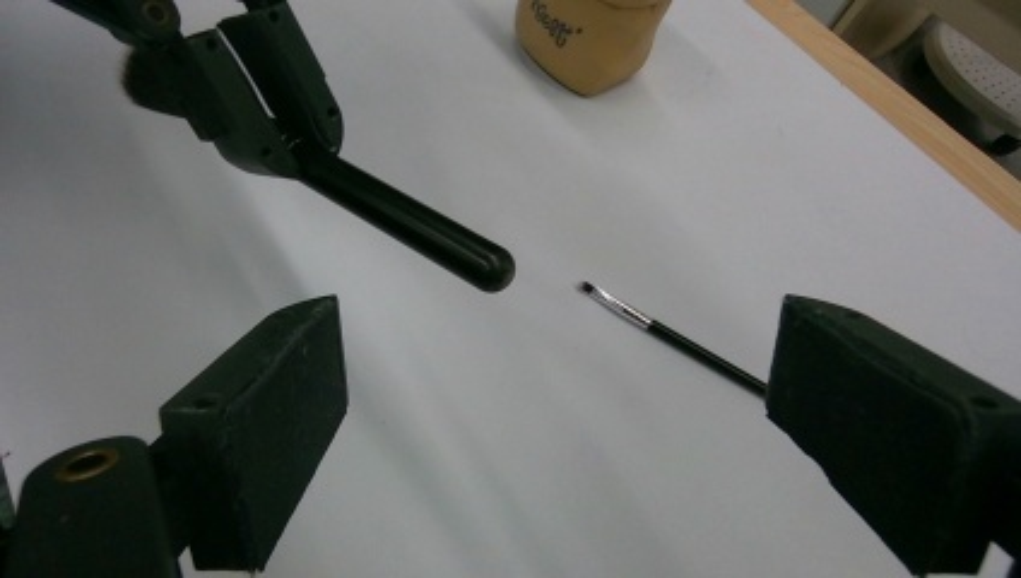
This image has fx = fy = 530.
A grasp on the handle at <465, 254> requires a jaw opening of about 1.1cm.
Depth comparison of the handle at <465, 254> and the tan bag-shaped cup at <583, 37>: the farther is the tan bag-shaped cup.
